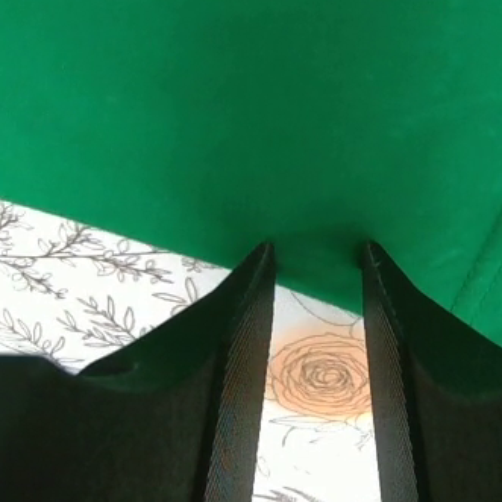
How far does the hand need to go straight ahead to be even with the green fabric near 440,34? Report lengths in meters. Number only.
0.016

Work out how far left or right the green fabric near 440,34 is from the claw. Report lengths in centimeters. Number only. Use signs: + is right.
+2.5

